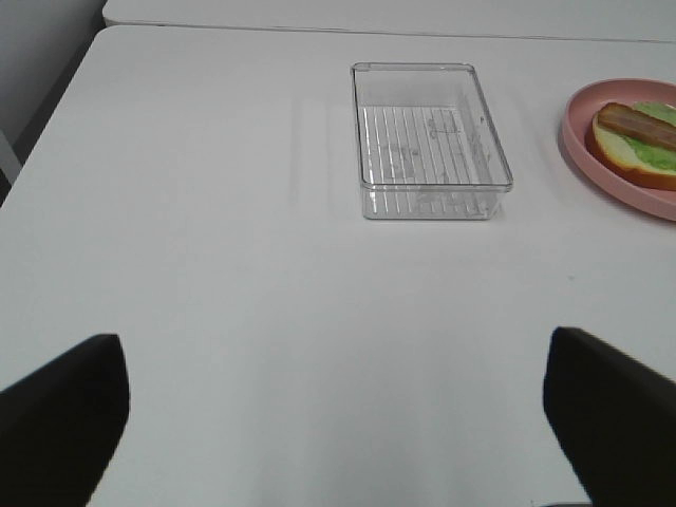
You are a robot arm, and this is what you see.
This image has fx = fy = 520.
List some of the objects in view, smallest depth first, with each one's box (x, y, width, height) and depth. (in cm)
- clear plastic basket: [352, 63, 160, 157]; 55.8 cm
- pink plate: [562, 78, 114, 143]; 57.8 cm

